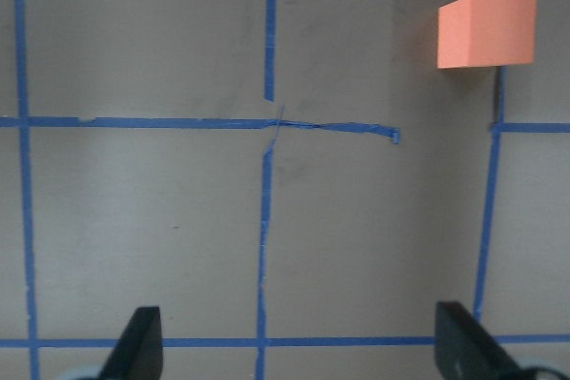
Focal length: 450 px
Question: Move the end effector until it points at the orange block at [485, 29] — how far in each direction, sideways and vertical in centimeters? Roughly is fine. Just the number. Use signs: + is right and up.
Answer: [+18, +14]

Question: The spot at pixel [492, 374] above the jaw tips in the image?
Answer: no

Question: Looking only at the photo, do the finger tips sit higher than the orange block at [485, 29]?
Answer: no

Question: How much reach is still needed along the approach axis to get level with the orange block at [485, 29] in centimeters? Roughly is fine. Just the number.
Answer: 25

